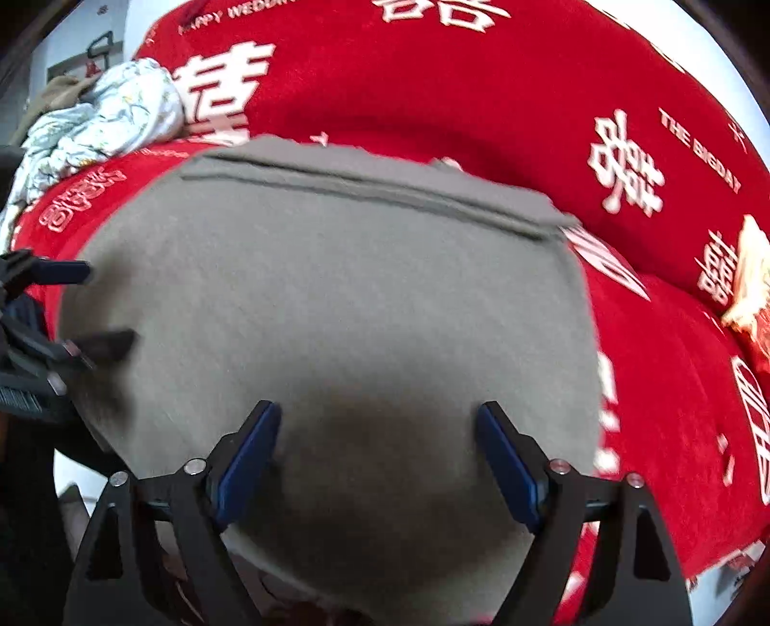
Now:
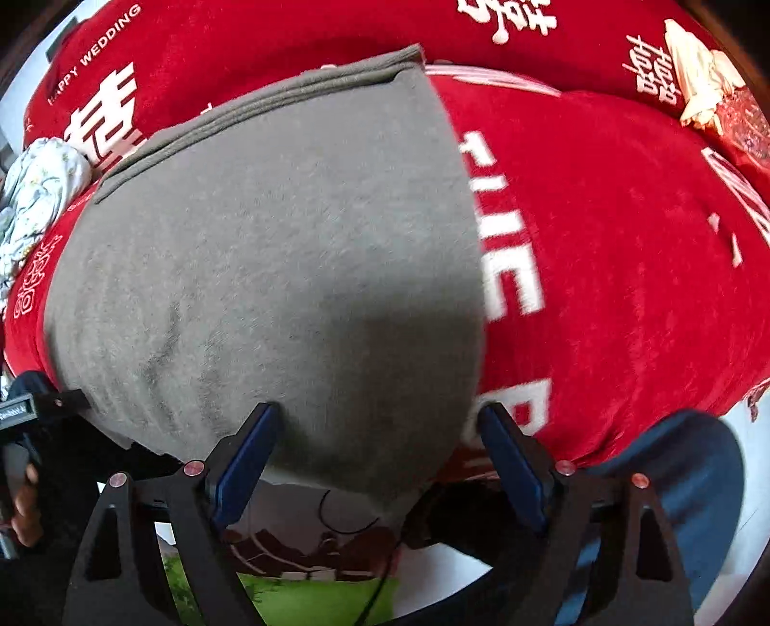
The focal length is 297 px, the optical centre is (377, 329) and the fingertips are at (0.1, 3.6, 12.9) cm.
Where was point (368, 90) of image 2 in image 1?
[523, 242]
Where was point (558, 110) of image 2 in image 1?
[645, 316]
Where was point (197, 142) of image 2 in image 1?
[337, 195]
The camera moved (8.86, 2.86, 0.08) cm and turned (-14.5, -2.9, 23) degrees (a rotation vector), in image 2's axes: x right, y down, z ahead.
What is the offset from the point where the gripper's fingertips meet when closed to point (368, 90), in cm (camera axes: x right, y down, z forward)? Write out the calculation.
Same point in image 1: (523, 242)
Lens distortion: too large to triangulate
Depth ≈ 17.2 cm
Right of the camera ≈ -0.7 cm
Down from the camera ≈ -18.2 cm
From the fingertips = (right, down, depth) - fingertips = (-0.7, -18.2, 17.2) - (0.1, 3.6, 12.9) = (-0.8, -21.8, 4.3) cm
Between the fingers? no
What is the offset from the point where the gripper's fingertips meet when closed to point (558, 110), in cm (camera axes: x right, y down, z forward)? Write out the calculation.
Same point in image 1: (645, 316)
Lens distortion: too large to triangulate
Depth ≈ 15.6 cm
Right of the camera ≈ 14.6 cm
Down from the camera ≈ -17.7 cm
From the fingertips = (right, down, depth) - fingertips = (14.6, -17.7, 15.6) - (0.1, 3.6, 12.9) = (14.5, -21.3, 2.7) cm
Between the fingers? no
